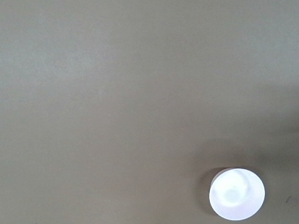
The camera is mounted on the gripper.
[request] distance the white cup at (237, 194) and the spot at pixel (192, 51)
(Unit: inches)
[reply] 13.3 inches
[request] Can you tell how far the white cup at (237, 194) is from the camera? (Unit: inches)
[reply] 25.3 inches
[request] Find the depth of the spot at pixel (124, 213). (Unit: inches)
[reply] 25.5 inches
